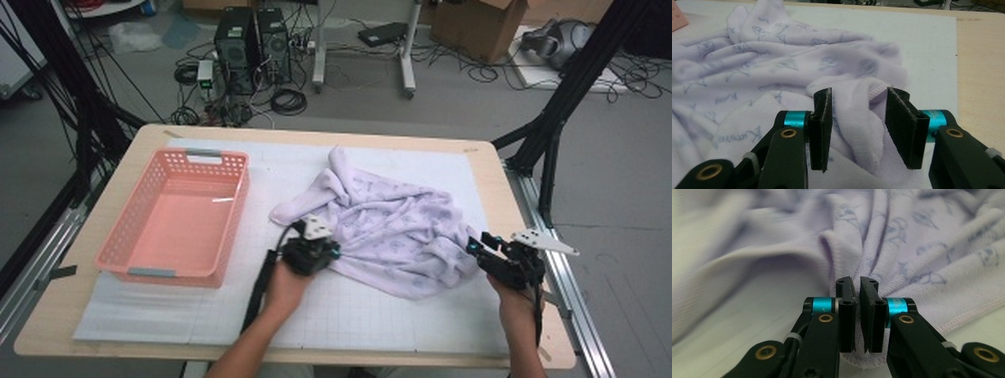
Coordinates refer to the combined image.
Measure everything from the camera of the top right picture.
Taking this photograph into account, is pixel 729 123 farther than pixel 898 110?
Yes

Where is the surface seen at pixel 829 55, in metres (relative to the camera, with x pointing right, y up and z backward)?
(-0.011, 0.048, -0.229)

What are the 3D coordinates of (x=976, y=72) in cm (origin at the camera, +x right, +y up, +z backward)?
(18.8, 3.1, -24.3)

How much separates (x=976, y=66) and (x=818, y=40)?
0.230 meters

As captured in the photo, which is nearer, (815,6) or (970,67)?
(970,67)

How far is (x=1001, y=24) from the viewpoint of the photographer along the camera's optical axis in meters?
0.323

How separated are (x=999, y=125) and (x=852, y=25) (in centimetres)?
26.1

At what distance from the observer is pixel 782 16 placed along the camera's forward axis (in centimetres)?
35.1

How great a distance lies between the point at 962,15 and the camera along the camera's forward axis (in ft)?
1.183

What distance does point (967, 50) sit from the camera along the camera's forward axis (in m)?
0.279

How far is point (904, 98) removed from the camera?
0.292 feet

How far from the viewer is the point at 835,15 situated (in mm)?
374

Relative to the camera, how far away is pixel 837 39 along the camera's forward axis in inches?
10.66

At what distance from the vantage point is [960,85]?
9.00 inches

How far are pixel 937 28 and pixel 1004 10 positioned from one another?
1976mm

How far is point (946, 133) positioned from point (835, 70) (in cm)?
16.0

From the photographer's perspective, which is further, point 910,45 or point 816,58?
point 910,45

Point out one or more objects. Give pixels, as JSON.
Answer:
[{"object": "towel", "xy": [768, 59]}]
